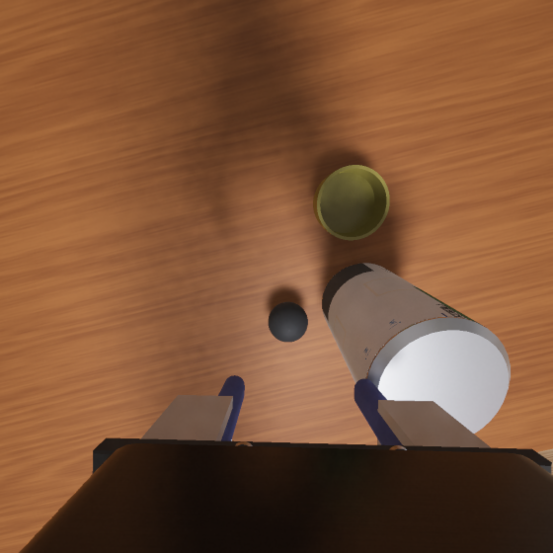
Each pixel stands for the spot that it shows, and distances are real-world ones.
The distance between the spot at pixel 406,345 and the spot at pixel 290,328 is 10 centimeters.
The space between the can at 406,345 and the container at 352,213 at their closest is 2 centimeters.
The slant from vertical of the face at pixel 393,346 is 44°.
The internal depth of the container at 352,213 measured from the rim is 2 centimeters.
